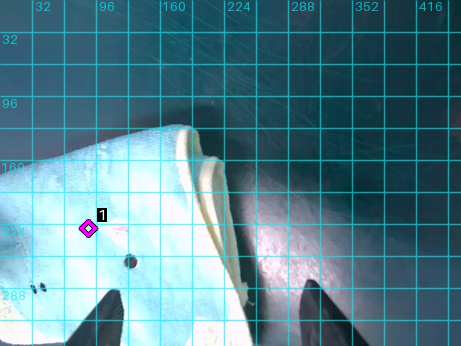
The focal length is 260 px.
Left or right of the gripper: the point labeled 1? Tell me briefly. I'd say left.
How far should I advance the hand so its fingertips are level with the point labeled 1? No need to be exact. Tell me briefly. 7 centimeters forward.
